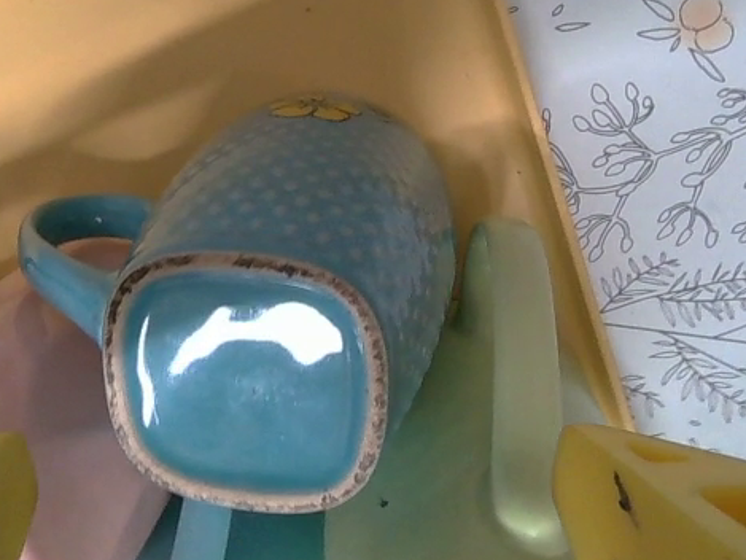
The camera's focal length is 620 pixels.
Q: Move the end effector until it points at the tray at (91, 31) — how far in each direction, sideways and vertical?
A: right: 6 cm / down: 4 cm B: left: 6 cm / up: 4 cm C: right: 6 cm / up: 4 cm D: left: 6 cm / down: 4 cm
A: B
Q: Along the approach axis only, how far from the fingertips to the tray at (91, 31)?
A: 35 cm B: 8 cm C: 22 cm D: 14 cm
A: D
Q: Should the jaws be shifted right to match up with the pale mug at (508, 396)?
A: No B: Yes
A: B
